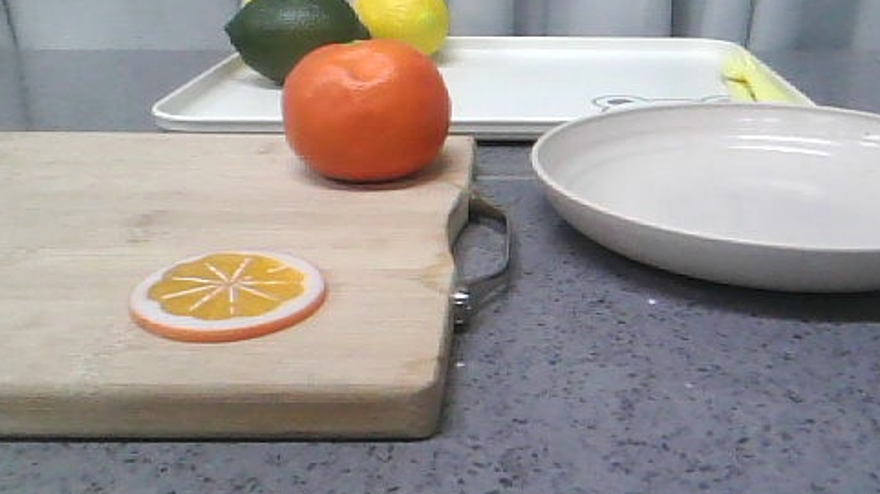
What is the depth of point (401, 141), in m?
0.362
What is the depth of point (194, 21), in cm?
74.4
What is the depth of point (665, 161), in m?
0.445
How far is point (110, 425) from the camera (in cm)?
23.4
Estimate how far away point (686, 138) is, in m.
0.456
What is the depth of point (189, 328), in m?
0.250
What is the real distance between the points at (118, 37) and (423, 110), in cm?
51.1
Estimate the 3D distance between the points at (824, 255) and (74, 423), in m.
0.223
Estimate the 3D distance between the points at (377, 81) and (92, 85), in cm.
53.7
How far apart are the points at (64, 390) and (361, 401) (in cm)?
7.6
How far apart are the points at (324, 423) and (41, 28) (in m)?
0.673
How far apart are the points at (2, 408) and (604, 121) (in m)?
0.297
